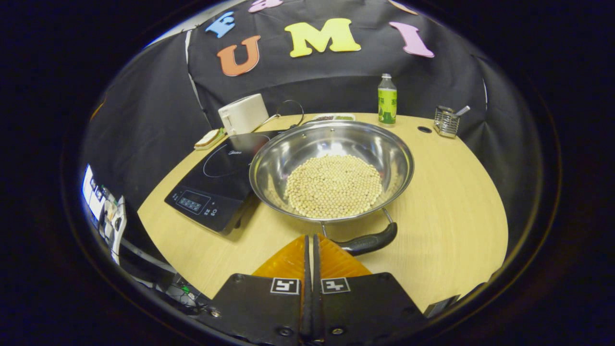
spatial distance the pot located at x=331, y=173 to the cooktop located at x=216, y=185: 238 mm
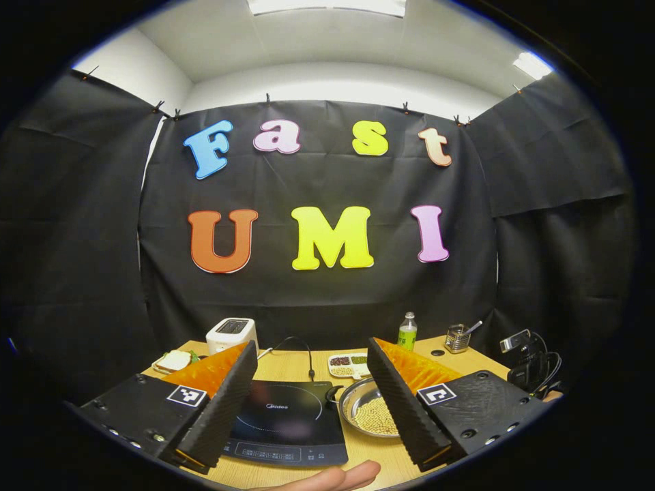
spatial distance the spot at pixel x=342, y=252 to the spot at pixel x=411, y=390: 823 mm
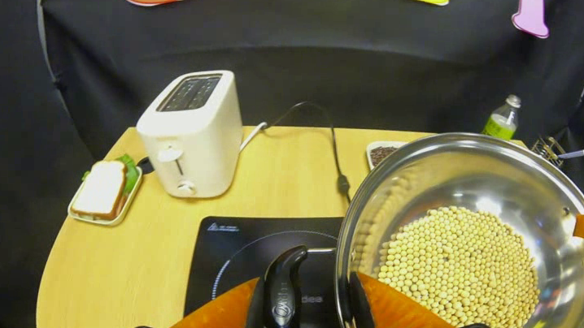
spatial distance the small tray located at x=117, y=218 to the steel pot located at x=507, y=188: 534 mm
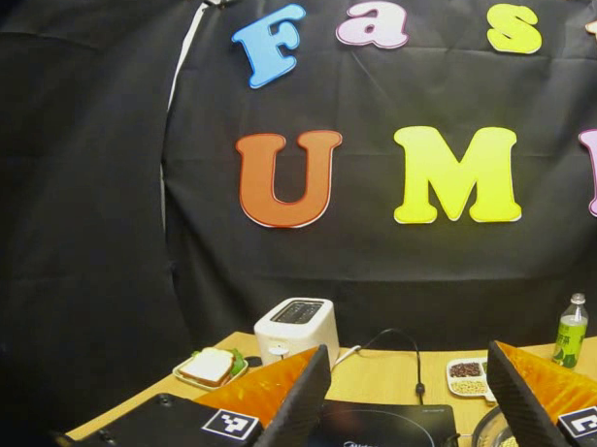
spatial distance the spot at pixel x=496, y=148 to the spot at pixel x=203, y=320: 1033 mm
